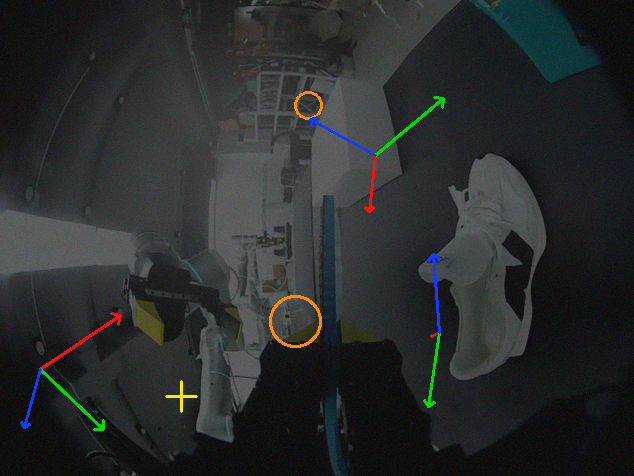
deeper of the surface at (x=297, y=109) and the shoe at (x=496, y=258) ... surface at (x=297, y=109)
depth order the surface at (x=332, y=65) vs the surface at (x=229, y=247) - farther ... surface at (x=229, y=247)
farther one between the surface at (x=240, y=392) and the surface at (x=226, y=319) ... surface at (x=240, y=392)
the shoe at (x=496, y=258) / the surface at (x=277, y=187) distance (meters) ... 4.15
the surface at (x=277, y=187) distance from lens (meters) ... 3.96
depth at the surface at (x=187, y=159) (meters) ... 3.83
